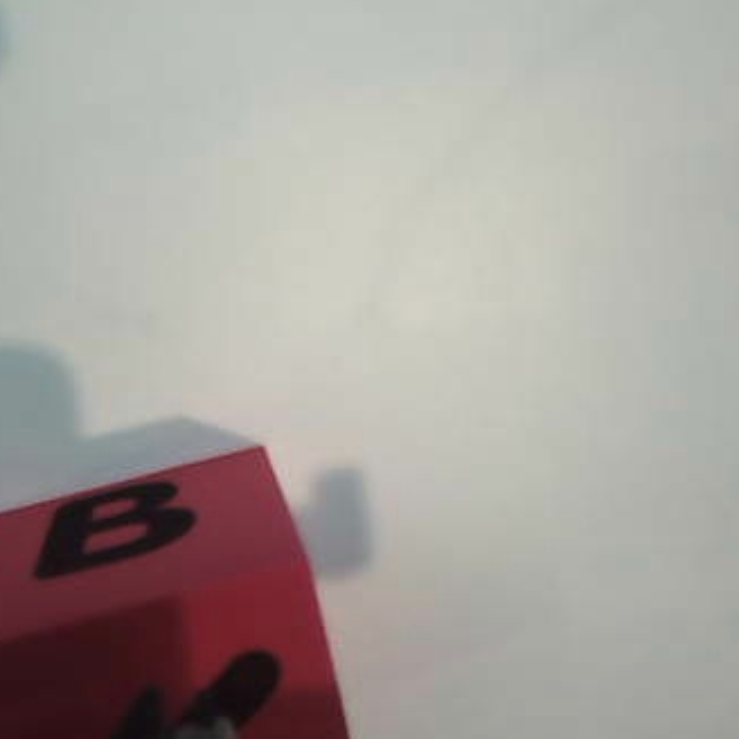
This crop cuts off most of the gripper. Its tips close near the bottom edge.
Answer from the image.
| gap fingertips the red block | 0.04 metres |
